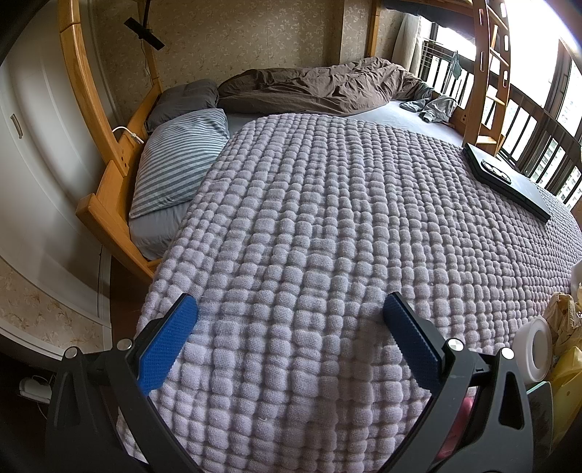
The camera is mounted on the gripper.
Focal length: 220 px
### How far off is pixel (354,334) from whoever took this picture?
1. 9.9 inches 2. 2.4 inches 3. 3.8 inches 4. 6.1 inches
3

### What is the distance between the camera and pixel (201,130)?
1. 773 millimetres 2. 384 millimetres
1

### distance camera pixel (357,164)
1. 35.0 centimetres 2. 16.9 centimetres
2

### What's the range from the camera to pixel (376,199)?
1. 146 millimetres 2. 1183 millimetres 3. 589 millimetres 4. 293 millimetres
1

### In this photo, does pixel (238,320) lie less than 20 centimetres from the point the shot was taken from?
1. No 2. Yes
2

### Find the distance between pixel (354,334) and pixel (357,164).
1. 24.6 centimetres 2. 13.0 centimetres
2

